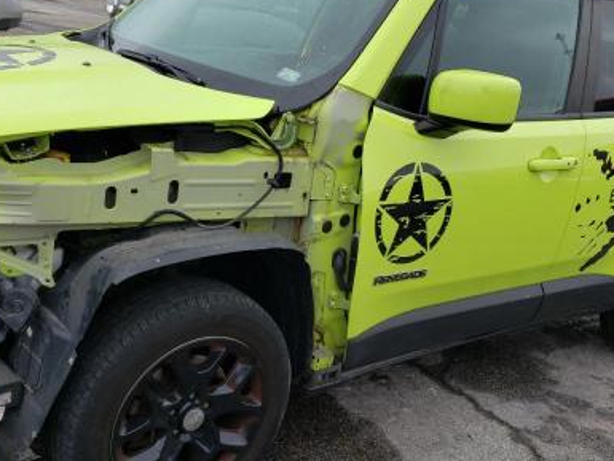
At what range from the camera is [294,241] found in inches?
112

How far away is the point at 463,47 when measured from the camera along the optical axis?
3.13m

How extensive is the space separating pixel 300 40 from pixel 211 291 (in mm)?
1023

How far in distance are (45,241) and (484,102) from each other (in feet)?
4.70

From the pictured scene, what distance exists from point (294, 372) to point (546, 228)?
4.12ft

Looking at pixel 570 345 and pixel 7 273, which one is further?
pixel 570 345

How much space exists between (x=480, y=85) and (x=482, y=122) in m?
0.12

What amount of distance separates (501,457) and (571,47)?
173 cm

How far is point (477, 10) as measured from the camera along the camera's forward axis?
10.4 ft

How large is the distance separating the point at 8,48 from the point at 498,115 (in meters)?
1.82

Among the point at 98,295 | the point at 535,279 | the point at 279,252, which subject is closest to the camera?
the point at 98,295

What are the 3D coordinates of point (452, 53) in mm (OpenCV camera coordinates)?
(538, -657, 3093)

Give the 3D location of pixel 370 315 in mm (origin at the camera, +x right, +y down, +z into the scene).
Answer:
(229, 303, 3017)

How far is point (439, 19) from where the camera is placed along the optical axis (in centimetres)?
304

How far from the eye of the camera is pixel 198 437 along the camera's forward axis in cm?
270

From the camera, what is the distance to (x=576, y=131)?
11.4 ft

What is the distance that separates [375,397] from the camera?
12.4 ft

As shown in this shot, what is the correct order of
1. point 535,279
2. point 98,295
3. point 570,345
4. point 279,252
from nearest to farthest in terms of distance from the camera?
1. point 98,295
2. point 279,252
3. point 535,279
4. point 570,345

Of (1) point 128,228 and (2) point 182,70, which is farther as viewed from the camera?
(2) point 182,70

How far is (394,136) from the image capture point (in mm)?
2855

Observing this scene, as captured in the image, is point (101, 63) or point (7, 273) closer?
point (7, 273)

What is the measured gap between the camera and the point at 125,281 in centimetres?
251

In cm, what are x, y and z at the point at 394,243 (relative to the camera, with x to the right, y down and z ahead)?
(31, 4, 294)
